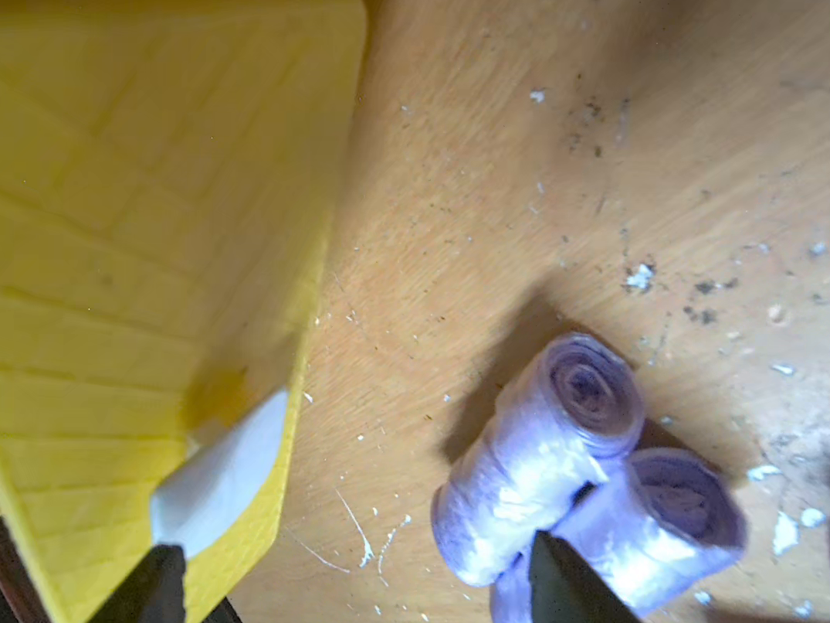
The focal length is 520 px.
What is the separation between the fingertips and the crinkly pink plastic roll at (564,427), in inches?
That's about 3 in.

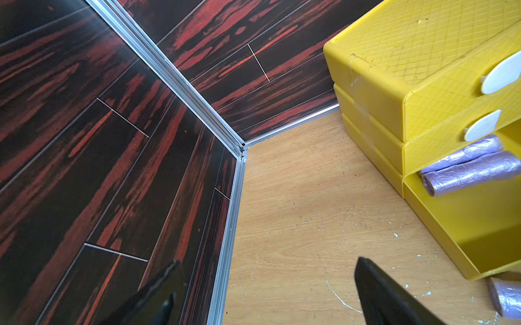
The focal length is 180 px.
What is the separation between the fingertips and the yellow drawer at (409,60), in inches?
That's about 10 in.

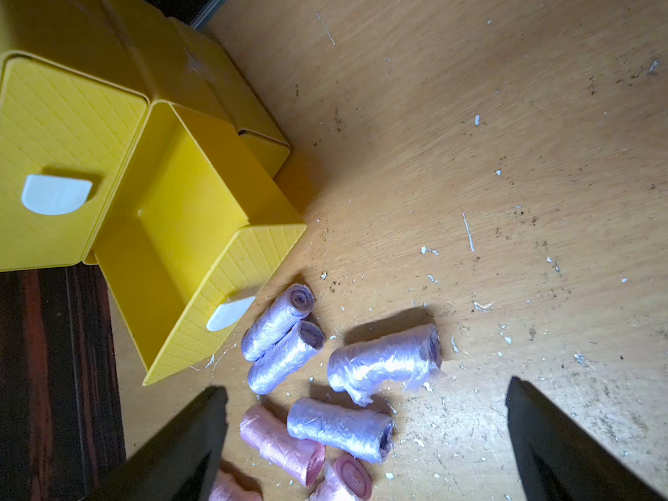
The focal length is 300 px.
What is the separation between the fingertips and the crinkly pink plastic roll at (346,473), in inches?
That's about 10 in.

